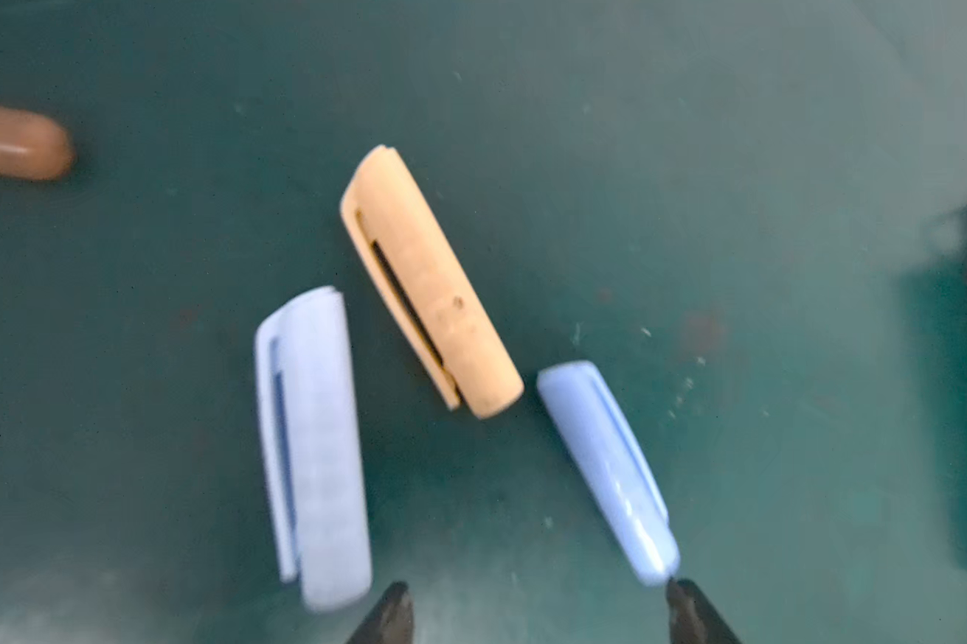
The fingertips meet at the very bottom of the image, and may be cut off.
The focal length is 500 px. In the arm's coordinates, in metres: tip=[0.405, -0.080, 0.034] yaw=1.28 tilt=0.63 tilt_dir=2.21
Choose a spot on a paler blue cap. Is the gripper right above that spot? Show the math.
Paler blue cap: at (312, 445)
Where the gripper would land: (480, 558)
Offset right in the image ≈ -0.038 m
Offset up in the image ≈ 0.030 m
Image right, in the arm's axes = (cos(yaw), sin(yaw)) = (cos(1.28), sin(1.28)) = (0.287, 0.958)
Image up, in the arm's axes = (-sin(yaw), cos(yaw)) = (-0.958, 0.287)
Move = offset right × image right + offset up × image up = -0.038 × (0.287, 0.958) + 0.030 × (-0.958, 0.287) = (-0.040, -0.028) m
Goal = tip + move = (0.405, -0.080) + (-0.040, -0.028) = (0.365, -0.108) m
Distance to move = √((-0.040)² + (-0.028)²) = 0.049 m
Lined up (within 0.02 m)? 0.049 ≥ 0.02, so no
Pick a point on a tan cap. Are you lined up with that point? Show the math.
Tan cap: at (428, 283)
Where the gripper would land: (480, 558)
Offset right in the image ≈ -0.014 m
Offset up in the image ≈ 0.062 m
Image right, in the arm's axes = (cos(yaw), sin(yaw)) = (cos(1.28), sin(1.28)) = (0.287, 0.958)
Image up, in the arm's axes = (-sin(yaw), cos(yaw)) = (-0.958, 0.287)
Move = offset right × image right + offset up × image up = -0.014 × (0.287, 0.958) + 0.062 × (-0.958, 0.287) = (-0.063, 0.004) m
Goal = tip + move = (0.405, -0.080) + (-0.063, 0.004) = (0.342, -0.076) m
Distance to move = √((-0.063)² + 0.004²) = 0.063 m
Lined up (within 0.02 m)? 0.063 ≥ 0.02, so no
